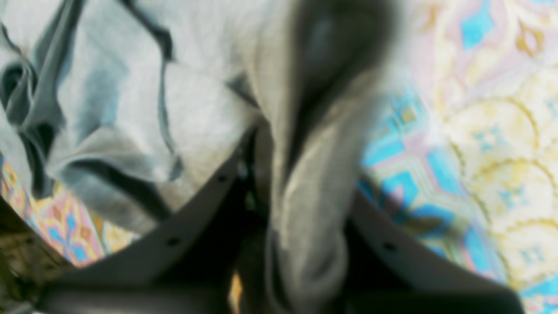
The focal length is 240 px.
Now determine: the spot near (130, 109) or the spot near (479, 131), which is farther from the camera? -> The spot near (130, 109), it's more distant.
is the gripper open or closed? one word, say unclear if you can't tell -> Unclear
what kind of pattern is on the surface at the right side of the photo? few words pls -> multicoloured geometric pattern
Point (446, 210) or point (175, 30), farther from camera? -> Point (175, 30) is the more distant one.
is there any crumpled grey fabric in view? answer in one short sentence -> Yes, there's crumpled grey fabric in view.
What depth would a depth sensor at the camera report for point (506, 168)? Measure in millimetres. -> Maybe 100 mm.
